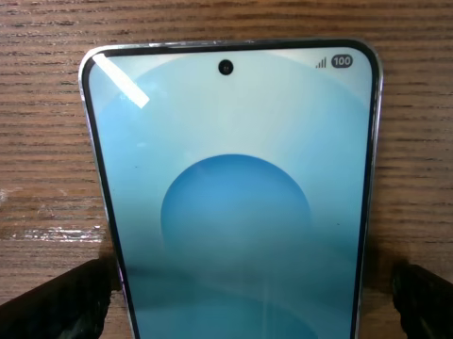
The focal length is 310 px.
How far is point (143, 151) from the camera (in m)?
0.080
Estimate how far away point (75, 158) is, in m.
0.088
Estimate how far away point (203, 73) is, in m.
0.074
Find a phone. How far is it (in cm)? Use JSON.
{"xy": [233, 122], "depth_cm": 7.7}
